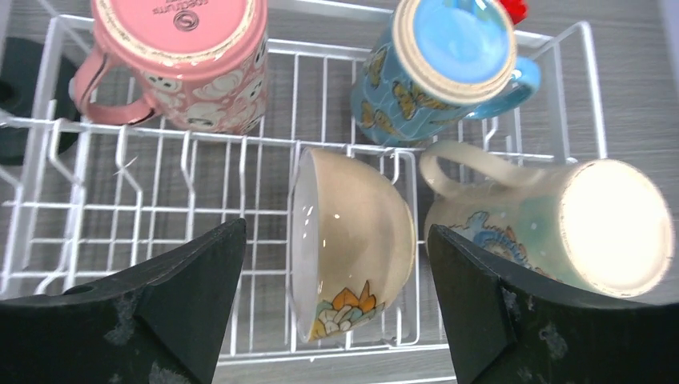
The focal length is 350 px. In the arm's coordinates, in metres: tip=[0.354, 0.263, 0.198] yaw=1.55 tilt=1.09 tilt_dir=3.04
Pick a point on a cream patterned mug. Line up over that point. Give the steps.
Cream patterned mug: pixel (560, 224)
Going straight down, the gripper lands at: (329, 234)
Error right in the picture ≈ 0.118 m
Error up in the picture ≈ 0.007 m
Picture right, in the arm's axes = (cos(yaw), sin(yaw)) = (cos(1.55), sin(1.55)) = (0.021, 1.000)
Picture up, in the arm's axes = (-sin(yaw), cos(yaw)) = (-1.000, 0.021)
Move = error right × picture right + error up × picture up = 0.118 × (0.021, 1.000) + 0.007 × (-1.000, 0.021) = (-0.005, 0.118) m
New position = tip + move = (0.354, 0.263) + (-0.005, 0.118) = (0.349, 0.381) m
Length of the move = √((-0.005)² + 0.118²) = 0.118 m
Lined up to begin with (within 0.02 m)? 0.118 ≥ 0.02, so no
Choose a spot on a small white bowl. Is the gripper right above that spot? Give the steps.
Small white bowl: pixel (352, 240)
Going straight down, the gripper lands at: (329, 234)
Error right in the picture ≈ 0.011 m
Error up in the picture ≈ -0.003 m
Picture right, in the arm's axes = (cos(yaw), sin(yaw)) = (cos(1.55), sin(1.55)) = (0.021, 1.000)
Picture up, in the arm's axes = (-sin(yaw), cos(yaw)) = (-1.000, 0.021)
Move = error right × picture right + error up × picture up = 0.011 × (0.021, 1.000) + (-0.003) × (-1.000, 0.021) = (0.003, 0.011) m
New position = tip + move = (0.354, 0.263) + (0.003, 0.011) = (0.357, 0.274) m
Length of the move = √(0.003² + 0.011²) = 0.011 m
Lined up (within 0.02 m)? 0.011 < 0.02, so yes
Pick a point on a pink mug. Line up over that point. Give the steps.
Pink mug: pixel (192, 64)
Going straight down, the gripper lands at: (329, 234)
Error right in the picture ≈ -0.070 m
Error up in the picture ≈ 0.083 m
Picture right, in the arm's axes = (cos(yaw), sin(yaw)) = (cos(1.55), sin(1.55)) = (0.021, 1.000)
Picture up, in the arm's axes = (-sin(yaw), cos(yaw)) = (-1.000, 0.021)
Move = error right × picture right + error up × picture up = -0.070 × (0.021, 1.000) + 0.083 × (-1.000, 0.021) = (-0.084, -0.068) m
New position = tip + move = (0.354, 0.263) + (-0.084, -0.068) = (0.270, 0.195) m
Length of the move = √((-0.084)² + (-0.068)²) = 0.108 m
Lined up to begin with (within 0.02 m)? 0.108 ≥ 0.02, so no
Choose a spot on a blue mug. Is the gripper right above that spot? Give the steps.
Blue mug: pixel (444, 64)
Going straight down, the gripper lands at: (329, 234)
Error right in the picture ≈ 0.068 m
Error up in the picture ≈ 0.101 m
Picture right, in the arm's axes = (cos(yaw), sin(yaw)) = (cos(1.55), sin(1.55)) = (0.021, 1.000)
Picture up, in the arm's axes = (-sin(yaw), cos(yaw)) = (-1.000, 0.021)
Move = error right × picture right + error up × picture up = 0.068 × (0.021, 1.000) + 0.101 × (-1.000, 0.021) = (-0.100, 0.070) m
New position = tip + move = (0.354, 0.263) + (-0.100, 0.070) = (0.254, 0.333) m
Length of the move = √((-0.100)² + 0.070²) = 0.122 m
Lined up (within 0.02 m)? 0.122 ≥ 0.02, so no
